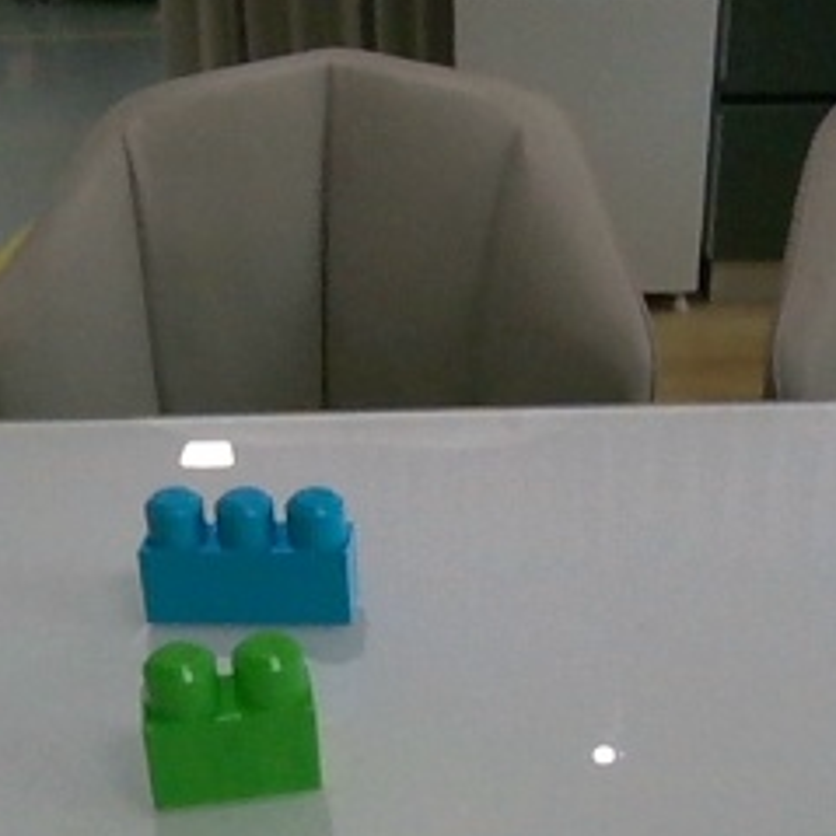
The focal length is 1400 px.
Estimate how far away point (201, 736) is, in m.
0.511
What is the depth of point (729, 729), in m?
0.567
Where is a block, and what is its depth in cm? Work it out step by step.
Pixel: (239, 568)
Endpoints: (141, 556), (355, 556)
Apparent size = 355 - 141 = 214 px
Actual size ≈ 9.6 cm
Distance = focal length × actual size / apparent size = 1400 × 9.6 / 214 = 62.8 cm
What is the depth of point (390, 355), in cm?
100.3
